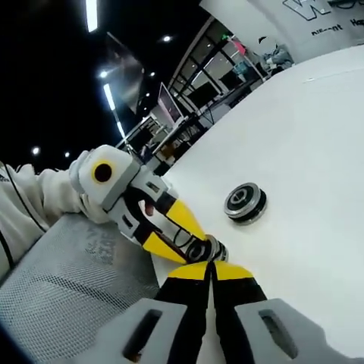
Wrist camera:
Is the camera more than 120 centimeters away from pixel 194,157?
nope
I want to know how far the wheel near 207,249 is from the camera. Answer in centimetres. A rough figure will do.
13 centimeters from the camera.
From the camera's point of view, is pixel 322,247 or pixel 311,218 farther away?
Pixel 311,218 is the farther one.
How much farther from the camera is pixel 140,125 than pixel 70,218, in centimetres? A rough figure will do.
Around 476 centimeters deeper.
